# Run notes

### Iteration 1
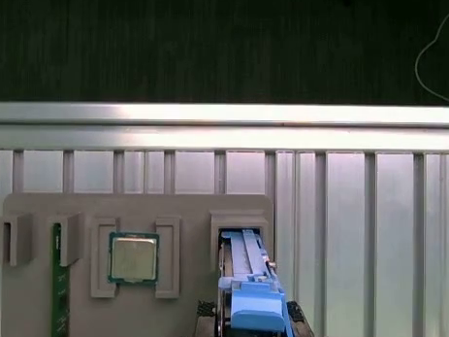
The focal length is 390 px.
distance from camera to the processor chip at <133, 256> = 279 millimeters

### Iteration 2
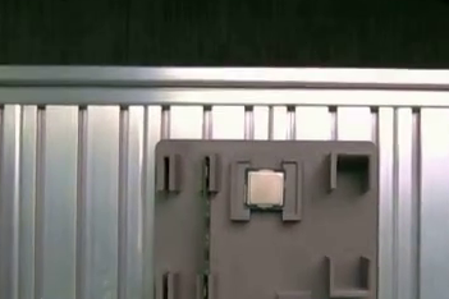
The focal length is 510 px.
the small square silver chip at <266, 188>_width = 33 millimeters
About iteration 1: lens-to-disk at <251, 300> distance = 134 millimeters
